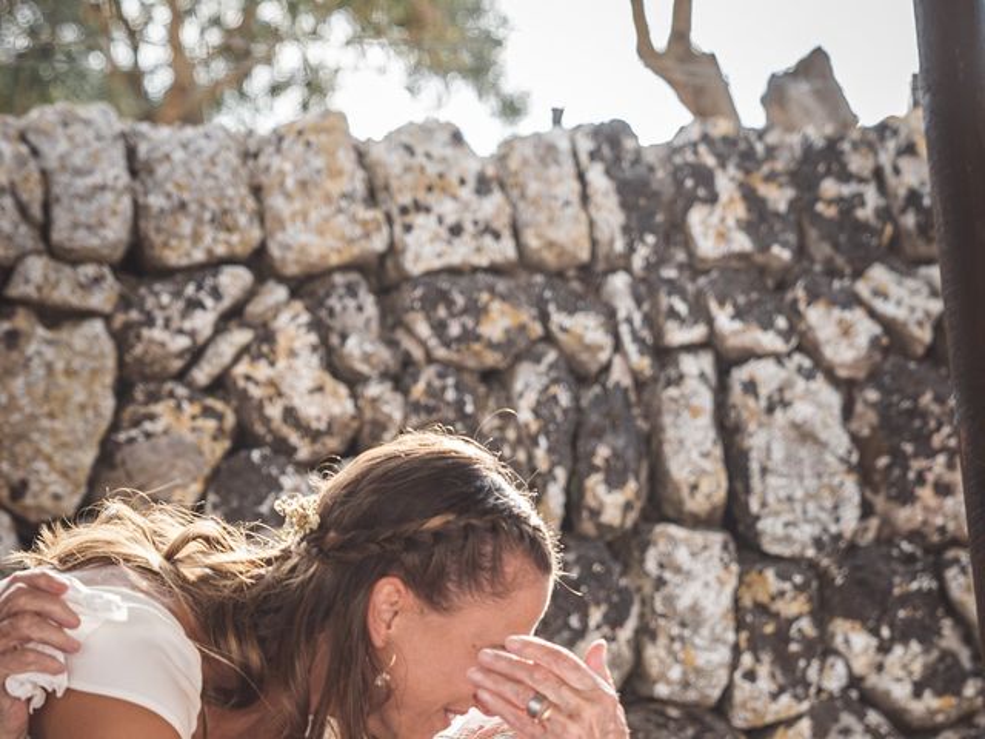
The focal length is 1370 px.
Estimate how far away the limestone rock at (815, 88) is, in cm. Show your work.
Edges: (813, 48), (850, 129)
Actual size ≈ 27.3 cm
Apparent size = √((850 − 813)² + (129 − 48)²) = 89 px
Distance from the camera = focal length × actual size ÷ apparent size = 1370 × 27.3 ÷ 89 = 420.2 cm
